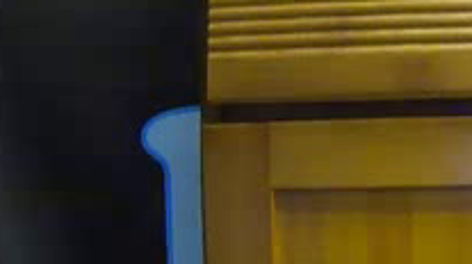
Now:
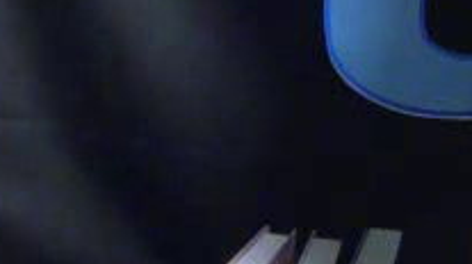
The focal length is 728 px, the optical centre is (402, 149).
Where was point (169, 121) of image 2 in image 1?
out of view
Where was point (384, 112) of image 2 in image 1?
out of view
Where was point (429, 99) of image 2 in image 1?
out of view
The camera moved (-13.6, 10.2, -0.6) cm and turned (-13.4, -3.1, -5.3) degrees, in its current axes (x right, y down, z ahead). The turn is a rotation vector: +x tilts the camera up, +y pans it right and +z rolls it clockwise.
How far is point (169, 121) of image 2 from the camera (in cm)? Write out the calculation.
In image 1: out of view, so can't triangulate
Depth by eye ≈ 84.7 cm
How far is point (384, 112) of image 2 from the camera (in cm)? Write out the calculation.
In image 1: out of view, so can't triangulate
Depth by eye ≈ 84.6 cm
